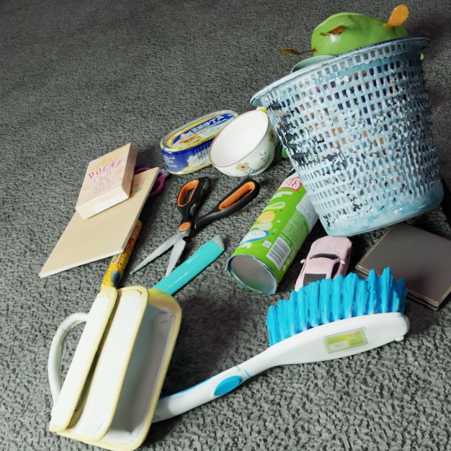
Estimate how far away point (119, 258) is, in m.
0.927
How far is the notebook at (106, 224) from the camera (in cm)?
101.8
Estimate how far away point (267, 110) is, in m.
1.077
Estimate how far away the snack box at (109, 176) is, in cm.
108.2
